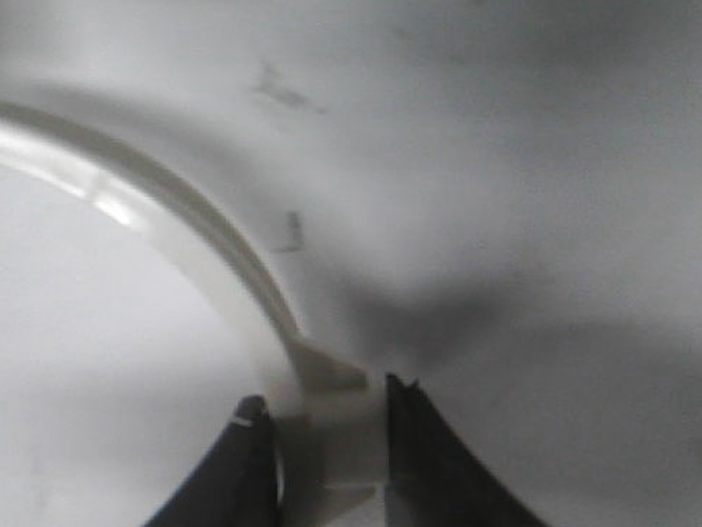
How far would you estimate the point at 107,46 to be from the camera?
0.395ft

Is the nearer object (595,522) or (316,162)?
(316,162)

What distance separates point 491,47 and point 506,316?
0.050 m

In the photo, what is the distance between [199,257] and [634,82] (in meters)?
0.081

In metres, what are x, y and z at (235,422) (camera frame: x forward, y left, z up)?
(0.102, 0.017, -0.023)

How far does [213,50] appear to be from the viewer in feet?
0.396

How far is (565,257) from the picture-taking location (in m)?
0.134

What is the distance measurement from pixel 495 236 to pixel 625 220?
0.024m

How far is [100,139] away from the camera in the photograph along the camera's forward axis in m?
0.109

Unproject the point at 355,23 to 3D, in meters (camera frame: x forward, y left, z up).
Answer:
(0.121, -0.001, 0.041)

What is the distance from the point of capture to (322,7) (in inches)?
4.71

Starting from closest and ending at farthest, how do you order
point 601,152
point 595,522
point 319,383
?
point 319,383
point 601,152
point 595,522

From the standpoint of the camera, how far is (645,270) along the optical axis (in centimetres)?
13.5

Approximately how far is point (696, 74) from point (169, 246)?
0.095 meters

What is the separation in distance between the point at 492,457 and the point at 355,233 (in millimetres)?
55

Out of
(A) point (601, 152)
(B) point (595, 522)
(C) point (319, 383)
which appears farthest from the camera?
(B) point (595, 522)

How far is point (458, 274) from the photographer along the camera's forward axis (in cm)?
13.4

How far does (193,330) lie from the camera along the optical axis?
137 mm

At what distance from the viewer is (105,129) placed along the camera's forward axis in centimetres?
12.5

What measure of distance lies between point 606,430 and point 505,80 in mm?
73

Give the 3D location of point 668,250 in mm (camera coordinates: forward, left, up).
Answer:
(134, -59, 2)

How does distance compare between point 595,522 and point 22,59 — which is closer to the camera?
point 22,59

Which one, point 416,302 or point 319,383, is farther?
point 416,302
